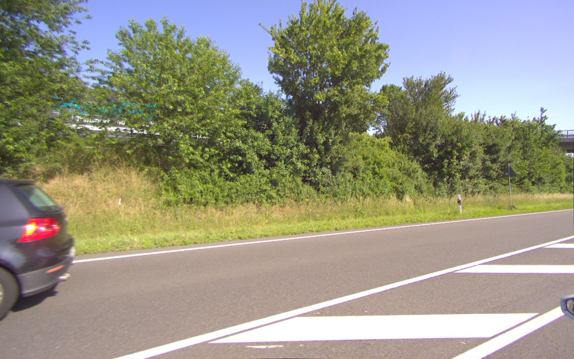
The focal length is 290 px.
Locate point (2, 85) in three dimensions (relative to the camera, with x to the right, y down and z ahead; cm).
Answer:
(-797, -258, 820)

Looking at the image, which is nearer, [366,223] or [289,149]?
[366,223]

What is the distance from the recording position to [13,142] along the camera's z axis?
27.7 ft

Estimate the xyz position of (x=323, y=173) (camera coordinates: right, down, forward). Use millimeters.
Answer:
(1663, -406, 14391)

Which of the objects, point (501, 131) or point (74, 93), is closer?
point (74, 93)

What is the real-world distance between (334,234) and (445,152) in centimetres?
1588

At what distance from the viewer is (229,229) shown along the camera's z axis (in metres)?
8.68

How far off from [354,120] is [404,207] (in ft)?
15.9

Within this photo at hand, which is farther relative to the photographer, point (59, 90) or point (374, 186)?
point (374, 186)

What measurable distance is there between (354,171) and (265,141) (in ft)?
20.2

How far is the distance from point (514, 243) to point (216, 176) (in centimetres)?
968

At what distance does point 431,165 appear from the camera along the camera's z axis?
825 inches

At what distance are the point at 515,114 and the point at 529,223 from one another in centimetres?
2621

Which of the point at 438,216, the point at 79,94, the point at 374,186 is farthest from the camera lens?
the point at 374,186

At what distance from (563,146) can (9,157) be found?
61509mm

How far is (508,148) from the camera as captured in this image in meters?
24.0

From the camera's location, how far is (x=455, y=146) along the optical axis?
2014 centimetres

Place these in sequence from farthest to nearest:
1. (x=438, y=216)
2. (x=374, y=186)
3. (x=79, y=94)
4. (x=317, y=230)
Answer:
1. (x=374, y=186)
2. (x=438, y=216)
3. (x=79, y=94)
4. (x=317, y=230)

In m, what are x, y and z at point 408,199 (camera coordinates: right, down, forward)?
(7.10, 1.03, 17.52)

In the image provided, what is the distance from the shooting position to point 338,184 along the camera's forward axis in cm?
1483

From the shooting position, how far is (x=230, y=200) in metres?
11.9

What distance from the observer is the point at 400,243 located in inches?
278

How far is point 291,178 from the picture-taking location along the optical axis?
545 inches
